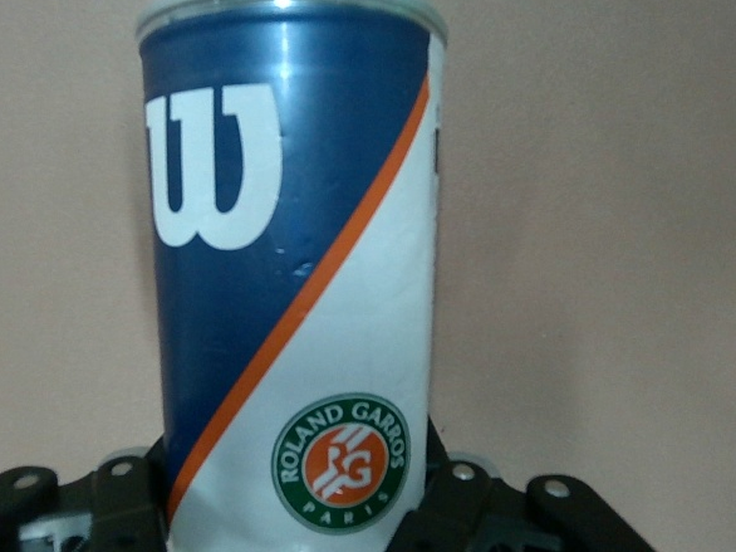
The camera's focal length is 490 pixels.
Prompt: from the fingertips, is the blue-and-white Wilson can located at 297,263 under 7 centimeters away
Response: nope

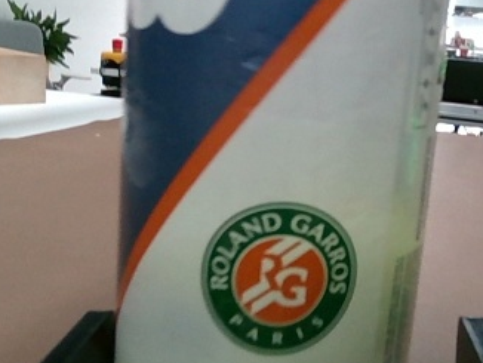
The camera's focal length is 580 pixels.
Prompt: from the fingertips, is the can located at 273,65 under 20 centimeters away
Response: yep

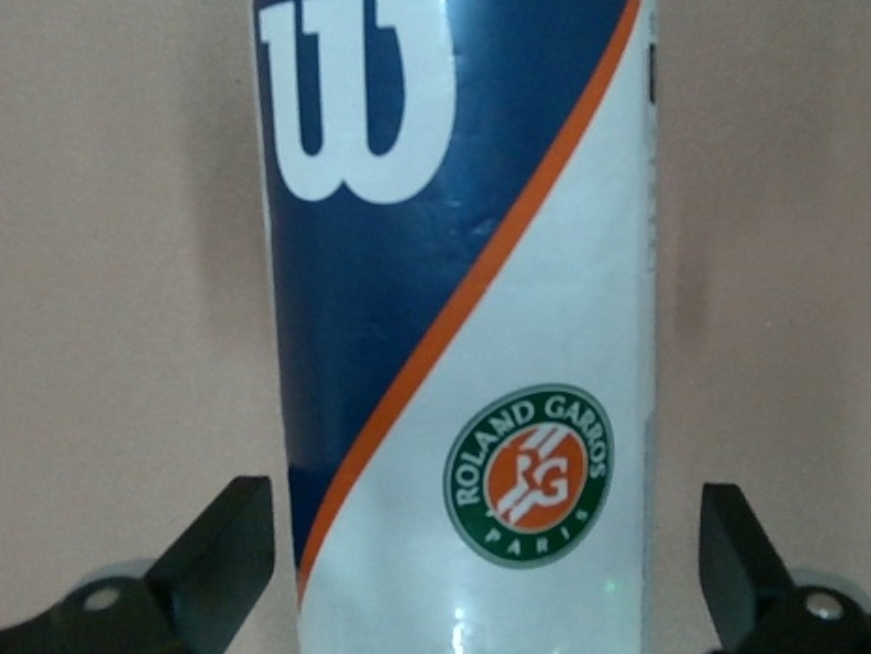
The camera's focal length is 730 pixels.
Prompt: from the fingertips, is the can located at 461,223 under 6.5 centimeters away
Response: nope

